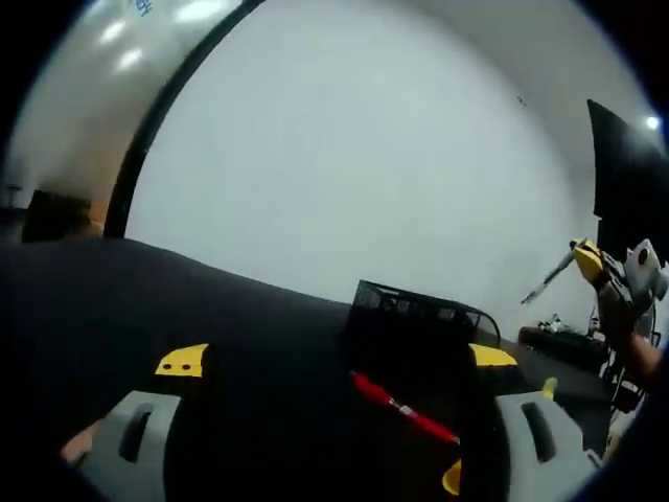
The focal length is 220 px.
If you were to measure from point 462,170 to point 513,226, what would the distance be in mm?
462

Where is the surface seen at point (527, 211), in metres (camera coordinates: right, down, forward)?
(1.072, -0.228, 0.916)

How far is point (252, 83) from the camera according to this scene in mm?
495

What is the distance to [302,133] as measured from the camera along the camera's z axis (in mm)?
558

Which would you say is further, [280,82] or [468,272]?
[468,272]

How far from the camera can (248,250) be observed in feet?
1.787

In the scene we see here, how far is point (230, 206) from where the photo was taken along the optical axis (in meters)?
0.522

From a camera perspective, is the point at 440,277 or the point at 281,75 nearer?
the point at 281,75

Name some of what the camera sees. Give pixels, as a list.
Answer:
- holder [418,312]

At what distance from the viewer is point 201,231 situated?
0.503 meters

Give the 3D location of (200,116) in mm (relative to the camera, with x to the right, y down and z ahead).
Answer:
(-404, -392, 462)

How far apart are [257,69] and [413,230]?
0.737 metres

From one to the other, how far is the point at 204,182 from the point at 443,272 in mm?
815

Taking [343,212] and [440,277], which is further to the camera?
[440,277]

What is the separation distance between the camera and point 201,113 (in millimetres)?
462

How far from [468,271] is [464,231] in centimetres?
16.1

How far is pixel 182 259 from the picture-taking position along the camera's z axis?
471 millimetres

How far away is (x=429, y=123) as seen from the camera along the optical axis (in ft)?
2.225
